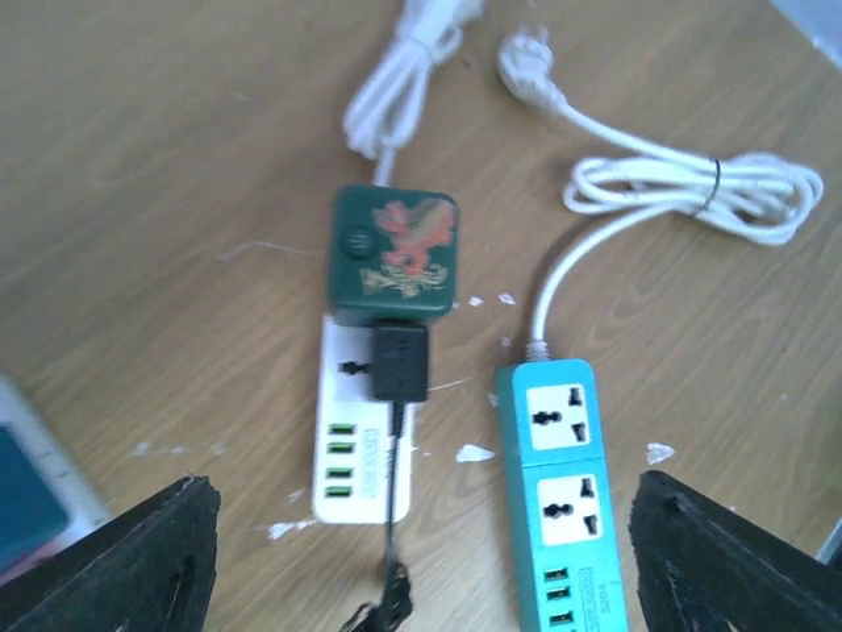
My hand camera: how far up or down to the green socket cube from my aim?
Target offset 0.6cm up.

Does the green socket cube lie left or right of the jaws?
Looks like left.

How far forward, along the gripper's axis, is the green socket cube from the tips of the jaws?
14.4cm in the pointing direction.

